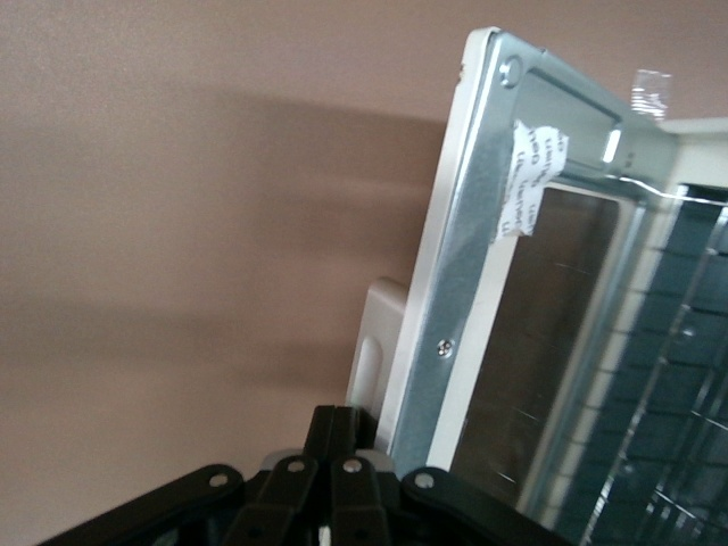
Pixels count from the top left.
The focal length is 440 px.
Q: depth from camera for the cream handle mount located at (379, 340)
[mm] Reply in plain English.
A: The cream handle mount located at (379, 340) has a depth from the camera of 159mm.
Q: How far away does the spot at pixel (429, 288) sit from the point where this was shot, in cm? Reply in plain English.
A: The range from the camera to the spot at pixel (429, 288) is 12.5cm.
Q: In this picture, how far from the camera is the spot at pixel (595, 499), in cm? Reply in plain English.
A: The distance from the camera to the spot at pixel (595, 499) is 22.3cm.
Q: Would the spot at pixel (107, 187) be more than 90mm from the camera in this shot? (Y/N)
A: Y
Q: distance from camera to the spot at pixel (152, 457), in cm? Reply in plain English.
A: The spot at pixel (152, 457) is at a depth of 25.4cm.
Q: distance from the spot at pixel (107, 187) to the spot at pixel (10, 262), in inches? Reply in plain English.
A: The vector from the spot at pixel (107, 187) to the spot at pixel (10, 262) has a length of 2.4in.
